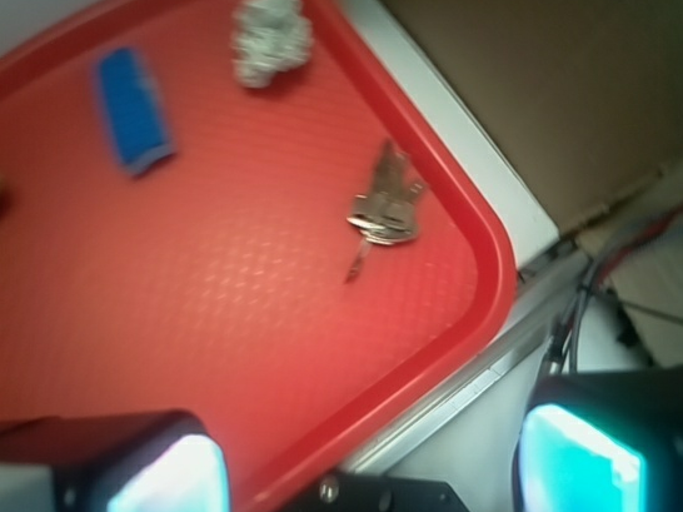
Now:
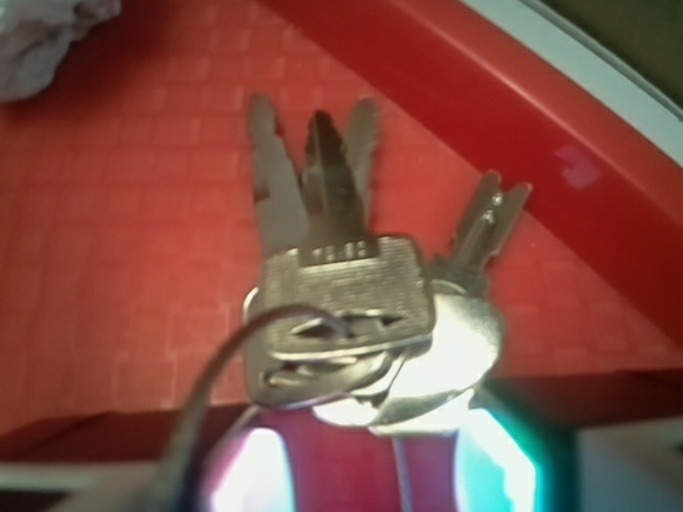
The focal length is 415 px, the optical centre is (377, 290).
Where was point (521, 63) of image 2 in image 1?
[426, 137]
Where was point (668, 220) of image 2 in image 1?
[457, 191]
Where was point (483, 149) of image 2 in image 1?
[412, 161]
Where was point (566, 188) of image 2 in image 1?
[433, 177]
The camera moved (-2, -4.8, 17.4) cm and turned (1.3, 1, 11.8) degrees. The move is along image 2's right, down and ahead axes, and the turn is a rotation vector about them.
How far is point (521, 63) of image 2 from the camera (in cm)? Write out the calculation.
Match in image 1: (426, 137)
Lens distortion: too large to triangulate
Estimated depth ≈ 7.3 cm
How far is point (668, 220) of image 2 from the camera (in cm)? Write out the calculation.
Match in image 1: (457, 191)
Lens distortion: too large to triangulate
Estimated depth ≈ 6.8 cm
